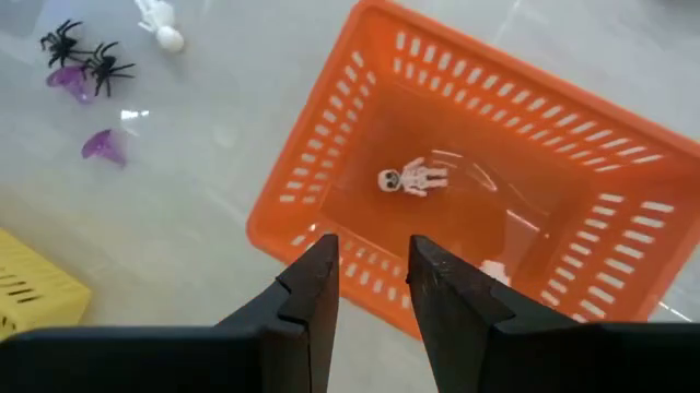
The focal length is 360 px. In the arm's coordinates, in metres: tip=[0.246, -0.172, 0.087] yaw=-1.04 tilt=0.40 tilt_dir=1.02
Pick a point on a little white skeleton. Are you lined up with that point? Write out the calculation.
Little white skeleton: at (421, 178)
Going straight down, the gripper lands at: (399, 228)
Offset right in the picture ~ 0.011 m
Offset up in the picture ~ 0.027 m
Picture right, in the arm's axes = (cos(yaw), sin(yaw)) = (cos(-1.04), sin(-1.04)) = (0.506, -0.862)
Picture up, in the arm's axes = (-sin(yaw), cos(yaw)) = (0.862, 0.506)
Move = offset right * picture right + offset up * picture up = 0.011 * (0.506, -0.862) + 0.027 * (0.862, 0.506) = (0.029, 0.004) m
Target = tip + move = (0.246, -0.172) + (0.029, 0.004) = (0.275, -0.168) m
Length of the move = sqrt(0.029**2 + 0.004**2) = 0.029 m
Lined up (within 0.02 m)? 0.029 >= 0.02, so no
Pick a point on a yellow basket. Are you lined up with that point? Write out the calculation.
Yellow basket: at (45, 298)
Going straight down, the gripper lands at: (399, 228)
Offset right in the picture ~ -0.191 m
Offset up in the picture ~ -0.040 m
Picture right, in the arm's axes = (cos(yaw), sin(yaw)) = (cos(-1.04), sin(-1.04)) = (0.506, -0.862)
Picture up, in the arm's axes = (-sin(yaw), cos(yaw)) = (0.862, 0.506)
Move = offset right * picture right + offset up * picture up = -0.191 * (0.506, -0.862) + (-0.040) * (0.862, 0.506) = (-0.131, 0.144) m
Target = tip + move = (0.246, -0.172) + (-0.131, 0.144) = (0.115, -0.028) m
Length of the move = sqrt((-0.131)**2 + 0.144**2) = 0.195 m
Lined up (within 0.02 m)? 0.195 >= 0.02, so no
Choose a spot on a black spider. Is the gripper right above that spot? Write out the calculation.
Black spider: at (101, 63)
Going straight down, the gripper lands at: (399, 228)
Offset right in the picture ~ -0.182 m
Offset up in the picture ~ 0.099 m
Picture right, in the arm's axes = (cos(yaw), sin(yaw)) = (cos(-1.04), sin(-1.04)) = (0.506, -0.862)
Picture up, in the arm's axes = (-sin(yaw), cos(yaw)) = (0.862, 0.506)
Move = offset right * picture right + offset up * picture up = -0.182 * (0.506, -0.862) + 0.099 * (0.862, 0.506) = (-0.007, 0.207) m
Target = tip + move = (0.246, -0.172) + (-0.007, 0.207) = (0.239, 0.035) m
Length of the move = sqrt((-0.007)**2 + 0.207**2) = 0.207 m
Lined up (within 0.02 m)? 0.207 >= 0.02, so no
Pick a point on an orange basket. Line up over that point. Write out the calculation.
Orange basket: at (567, 203)
Going straight down, the gripper lands at: (399, 228)
Offset right in the picture ~ 0.085 m
Offset up in the picture ~ 0.015 m
Picture right, in the arm's axes = (cos(yaw), sin(yaw)) = (cos(-1.04), sin(-1.04)) = (0.506, -0.862)
Picture up, in the arm's axes = (-sin(yaw), cos(yaw)) = (0.862, 0.506)
Move = offset right * picture right + offset up * picture up = 0.085 * (0.506, -0.862) + 0.015 * (0.862, 0.506) = (0.056, -0.066) m
Target = tip + move = (0.246, -0.172) + (0.056, -0.066) = (0.302, -0.238) m
Length of the move = sqrt(0.056**2 + (-0.066)**2) = 0.087 m
Lined up before moving (within 0.02 m)? 0.087 >= 0.02, so no
